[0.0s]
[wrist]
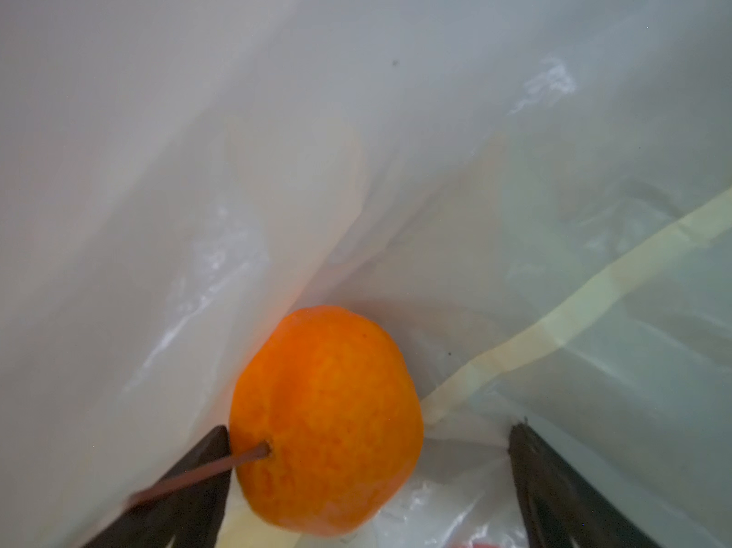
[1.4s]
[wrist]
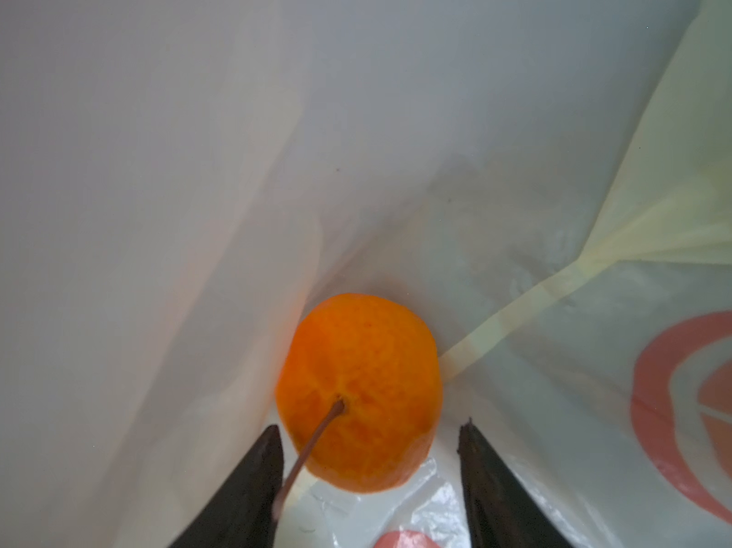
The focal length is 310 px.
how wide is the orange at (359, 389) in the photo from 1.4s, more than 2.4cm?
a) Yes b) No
a) Yes
